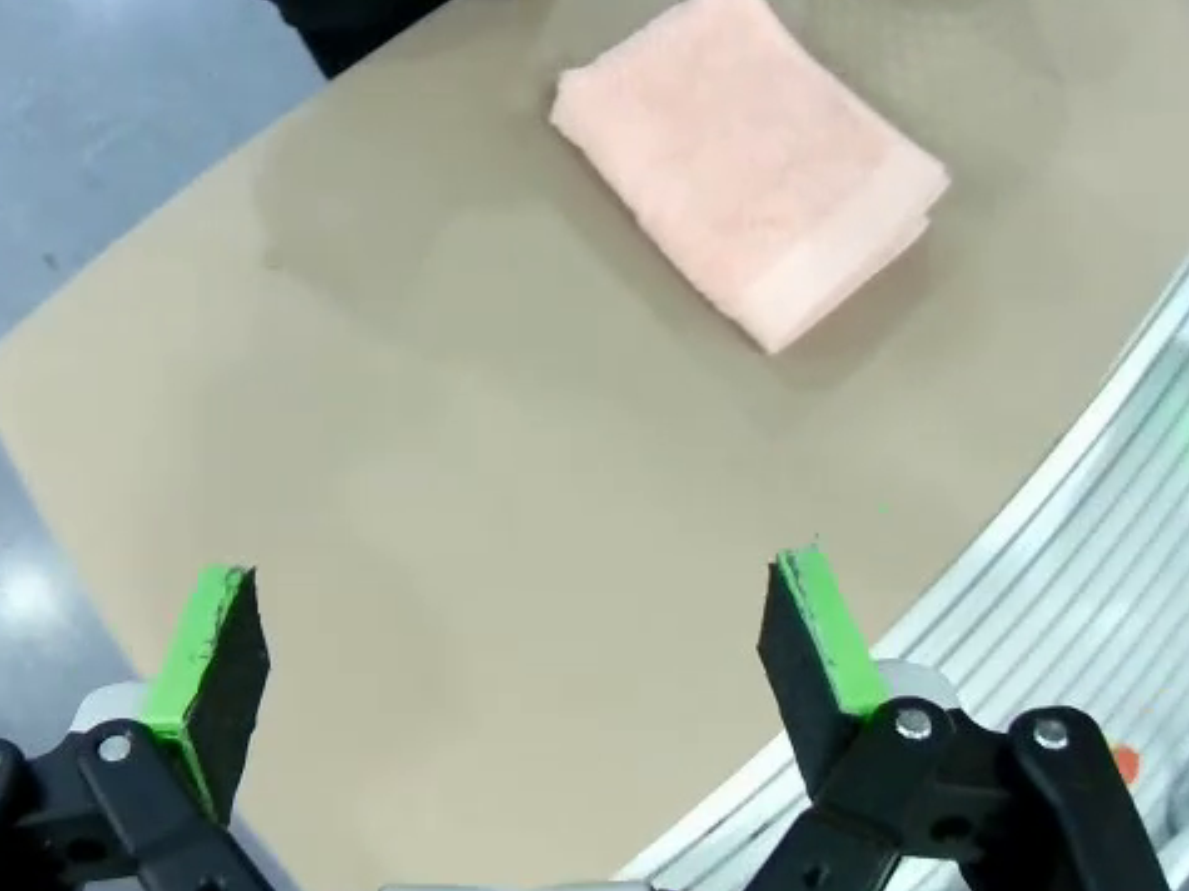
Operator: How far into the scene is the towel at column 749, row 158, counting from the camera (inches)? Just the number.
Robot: 24.4
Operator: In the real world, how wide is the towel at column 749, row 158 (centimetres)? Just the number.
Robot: 24.4
